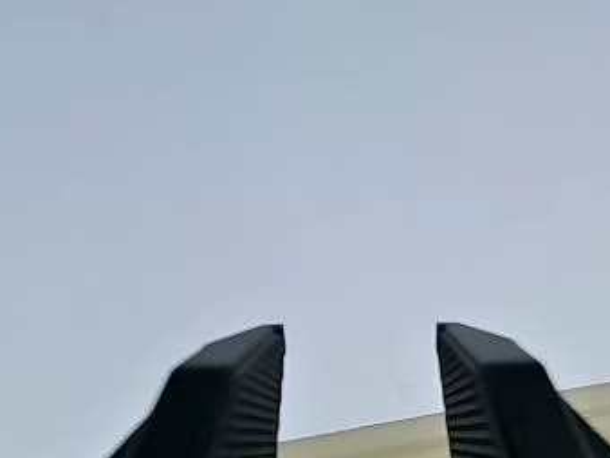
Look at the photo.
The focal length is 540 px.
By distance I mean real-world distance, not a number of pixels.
### how far between the spot at pixel (262, 457) and the spot at pixel (210, 403)
Use a full sentence.
Taking depth into account, the spot at pixel (262, 457) and the spot at pixel (210, 403) are 1.8 cm apart.

### How far would I have to move to get from the spot at pixel (156, 426) to the spot at pixel (533, 415) in a straight line? Use a full sentence.
In the real scene, the spot at pixel (156, 426) and the spot at pixel (533, 415) are separated by 4.4 cm, point to point.

### Depth of the spot at pixel (533, 415) from the viewer? Use a full sentence.
Along the camera's viewing axis, the spot at pixel (533, 415) is 6.1 cm out.

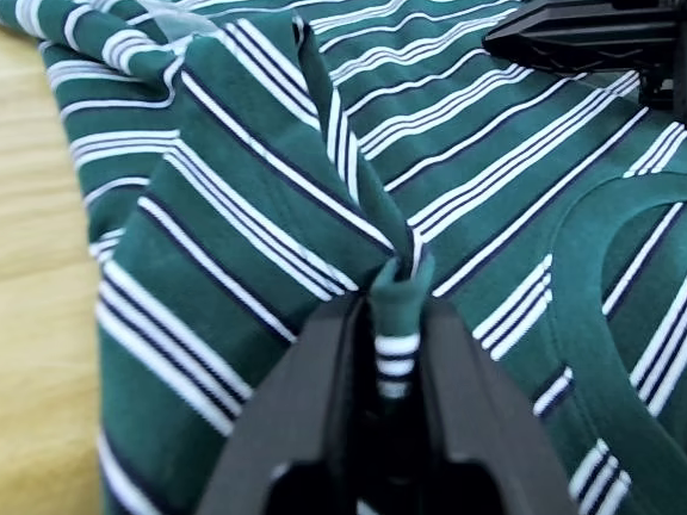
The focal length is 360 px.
### how far between the spot at pixel (59, 261) and the spot at pixel (625, 433)
Use a full sentence.
Taking depth into account, the spot at pixel (59, 261) and the spot at pixel (625, 433) are 15.5 cm apart.

### How far would I have to move to get from the spot at pixel (96, 222) to the spot at pixel (273, 39) in a straight line? Use a full sentence.
In the real scene, the spot at pixel (96, 222) and the spot at pixel (273, 39) are separated by 7.5 cm, point to point.

### Depth of the spot at pixel (273, 39) from the viewer? Use a full sentence.
Along the camera's viewing axis, the spot at pixel (273, 39) is 11.6 cm out.

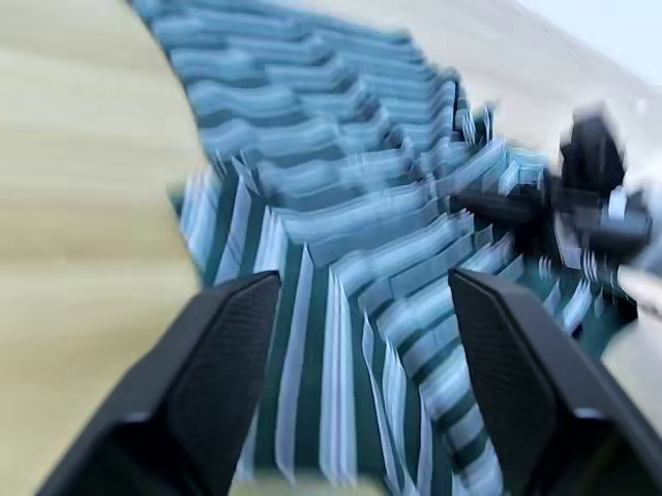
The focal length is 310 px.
### how far between the spot at pixel (476, 152) and the spot at pixel (209, 248)
Use a full sentence.
Taking depth into account, the spot at pixel (476, 152) and the spot at pixel (209, 248) are 28.5 cm apart.

### How far would I have to move to get from the spot at pixel (237, 84) to the spot at pixel (325, 284) in a straight line? Use a full sentence.
In the real scene, the spot at pixel (237, 84) and the spot at pixel (325, 284) are separated by 17.5 cm, point to point.

### Depth of the spot at pixel (325, 284) from the viewer? Use a full sentence.
Along the camera's viewing axis, the spot at pixel (325, 284) is 19.4 cm out.

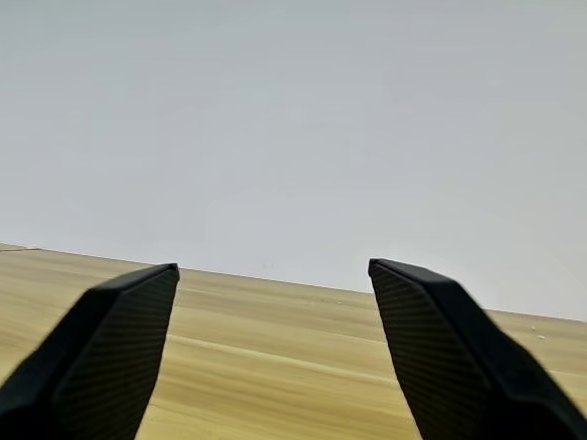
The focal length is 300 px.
### how far between the spot at pixel (319, 300) and the spot at pixel (203, 48)
Use a full sentence.
Taking depth into account, the spot at pixel (319, 300) and the spot at pixel (203, 48) are 53.8 cm apart.

### How far would I have to move to get from the spot at pixel (288, 237) to the spot at pixel (322, 197) in a straight line? Use a full sentence.
In the real scene, the spot at pixel (288, 237) and the spot at pixel (322, 197) are separated by 10.6 cm, point to point.

### Depth of the spot at pixel (226, 281) from the viewer? Use a full sentence.
Along the camera's viewing axis, the spot at pixel (226, 281) is 62.9 cm out.

